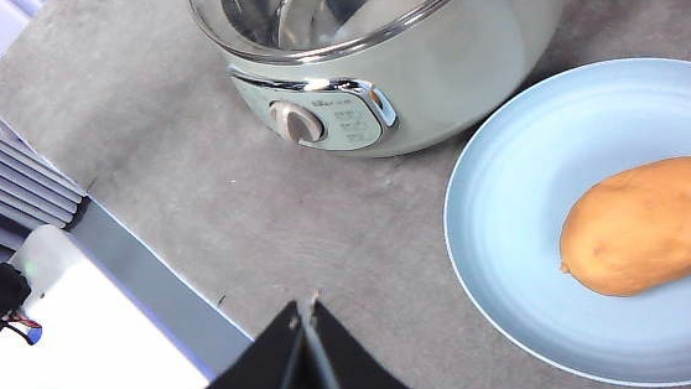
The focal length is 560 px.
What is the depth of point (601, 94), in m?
0.363
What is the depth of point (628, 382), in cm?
28.4
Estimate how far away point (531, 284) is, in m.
0.342
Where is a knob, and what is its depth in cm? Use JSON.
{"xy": [296, 123], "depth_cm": 36.7}
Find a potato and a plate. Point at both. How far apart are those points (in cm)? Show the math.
Potato: at (625, 233), depth ≈ 28.3 cm
Plate: at (601, 119), depth ≈ 36.2 cm
Difference in the image plane ≈ 7.6 cm
Depth difference = 36.2 - 28.3 = 7.9 cm
Distance = sqrt(difference in the image plane^2 + depth difference^2) = sqrt(7.6^2 + 7.9^2) = 11.0 cm
